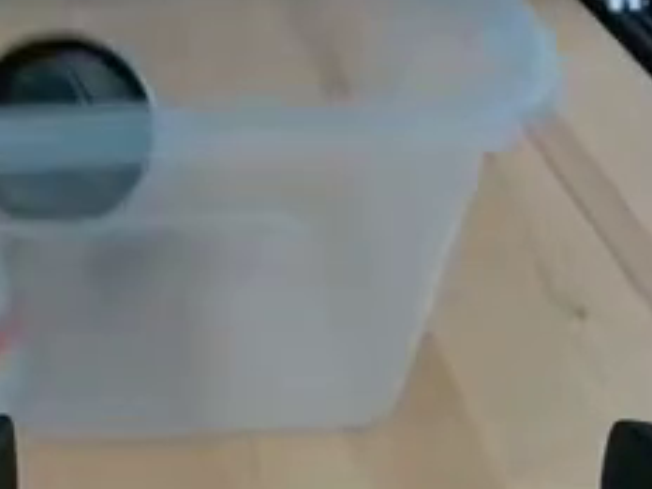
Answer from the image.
how much behind the surface at 170,274 is the surface at 254,60
a: 19.9 in
b: 10.1 in
b
camera to the surface at 288,144 distance pls
a: 2.2 in
b: 4.4 in
c: 9.0 in
c
How far does the surface at 510,408 lie from the point of view of this shot?
a: 3.1 in
b: 6.5 in
c: 13.7 in
d: 28.8 in
c
More than 25 in between the camera and the surface at 422,274?
a: No
b: Yes
a
Less than 20 in from the camera: is that where the surface at 338,257 is?
a: Yes
b: No
a
